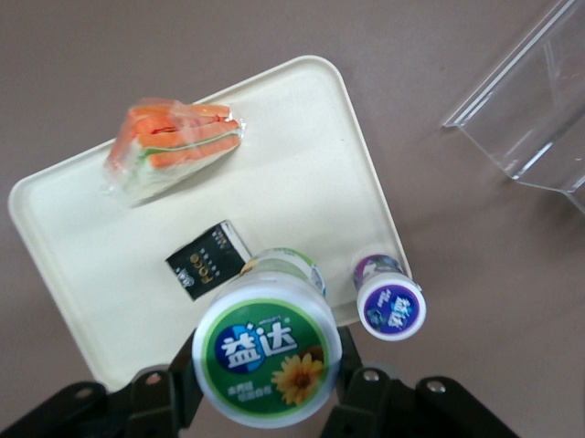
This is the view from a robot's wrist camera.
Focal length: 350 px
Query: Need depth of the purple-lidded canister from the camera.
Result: 0.286 meters
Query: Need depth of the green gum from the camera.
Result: 0.127 meters
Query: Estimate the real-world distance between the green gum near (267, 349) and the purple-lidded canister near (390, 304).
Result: 0.183 meters
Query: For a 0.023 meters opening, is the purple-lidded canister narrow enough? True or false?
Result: False
